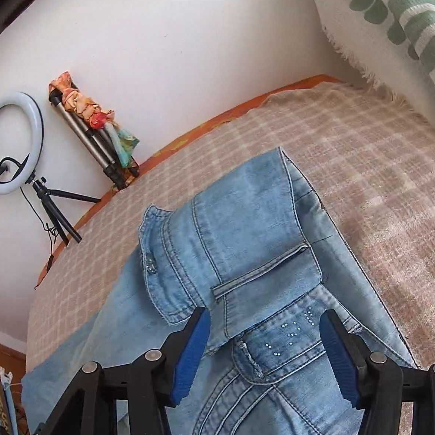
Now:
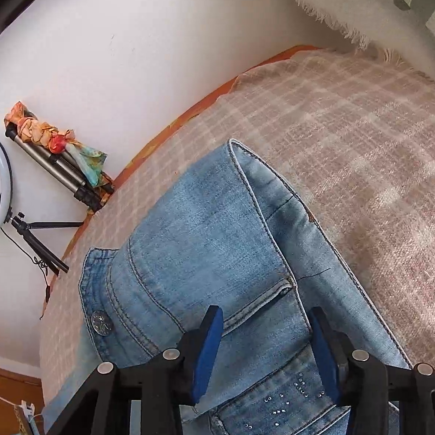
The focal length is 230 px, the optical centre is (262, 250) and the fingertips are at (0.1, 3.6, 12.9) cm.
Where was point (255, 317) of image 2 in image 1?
[281, 265]
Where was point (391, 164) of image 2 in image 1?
[380, 181]
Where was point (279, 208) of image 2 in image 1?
[301, 197]
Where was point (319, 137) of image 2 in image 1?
[331, 156]
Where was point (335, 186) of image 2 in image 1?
[338, 191]
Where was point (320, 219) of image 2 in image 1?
[326, 212]
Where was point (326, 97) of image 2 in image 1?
[340, 126]
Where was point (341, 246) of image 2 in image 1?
[340, 229]
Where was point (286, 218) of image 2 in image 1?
[305, 204]
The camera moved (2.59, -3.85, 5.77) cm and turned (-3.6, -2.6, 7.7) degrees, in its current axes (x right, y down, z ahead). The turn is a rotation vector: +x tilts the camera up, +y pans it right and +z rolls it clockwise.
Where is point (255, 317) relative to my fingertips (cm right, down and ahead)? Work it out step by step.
Same point in image 1: (281, 265)
Lens distortion: small
Without the rotation = (281, 265) rotated by (3.6, 2.6, -7.7) degrees = (292, 247)
Disparity in y = 247 - 317 = -70 px
Pixels from centre = 247 - 250 = -3 px
Depth = (focal length * move down - pixels from centre * move ahead) / disparity = (230 * (-3.85) - (-3) * 5.77) / (-70) = (-885.5 - (-17.31)) / (-70) = -868.19 / (-70) = 12.4 cm
Right of the camera = (x - centre x) * depth / focal length = (255 - 262) * 12.4 / 230 = -0.4 cm
Down from the camera = (y - centre y) * depth / focal length = (317 - 250) * 12.4 / 230 = 3.6 cm
Offset = (right, down, depth) - fingertips = (-0.4, 3.6, 12.4) - (0.1, 3.6, 12.9) = (-0.5, 0.0, -0.5) cm
Between the fingers? yes
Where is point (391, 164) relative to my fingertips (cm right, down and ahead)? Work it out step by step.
Same point in image 1: (380, 181)
Lens distortion: too large to triangulate
Depth ≈ 13.9 cm
Right of the camera ≈ 9.3 cm
Down from the camera ≈ -6.2 cm
Offset = (right, down, depth) - fingertips = (9.3, -6.2, 13.9) - (0.1, 3.6, 12.9) = (9.2, -9.8, 1.0) cm
Between the fingers? no
